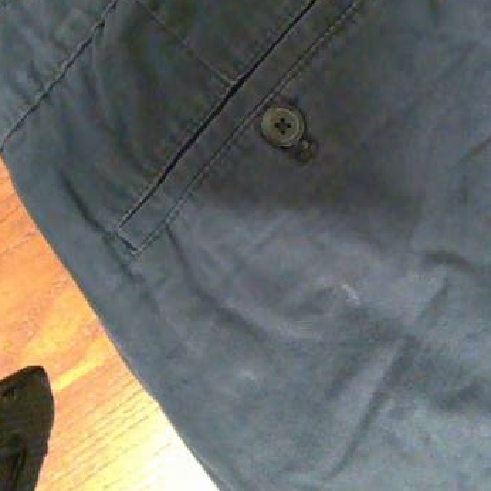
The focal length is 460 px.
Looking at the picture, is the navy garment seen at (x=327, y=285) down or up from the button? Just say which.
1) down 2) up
1

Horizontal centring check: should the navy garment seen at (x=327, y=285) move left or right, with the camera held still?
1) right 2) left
2

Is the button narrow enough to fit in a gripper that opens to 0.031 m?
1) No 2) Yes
2

